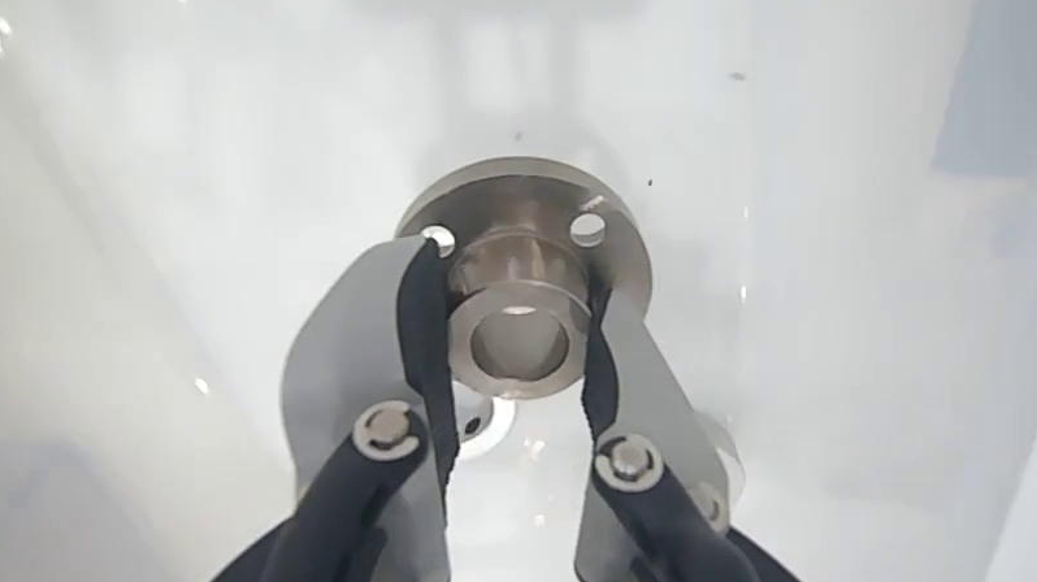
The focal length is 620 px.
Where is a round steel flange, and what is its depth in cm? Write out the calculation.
Pixel: (536, 230)
Edge pixels: (450, 303), (638, 229)
Apparent span = √((638 - 450)² + (303 - 229)²) = 202 px
Physical span ≈ 4.4 cm
Depth = focal length × physical span / apparent span = 620 × 4.4 / 202 = 13.5 cm
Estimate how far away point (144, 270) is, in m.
0.18
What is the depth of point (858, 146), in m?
0.15
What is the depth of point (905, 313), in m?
0.18
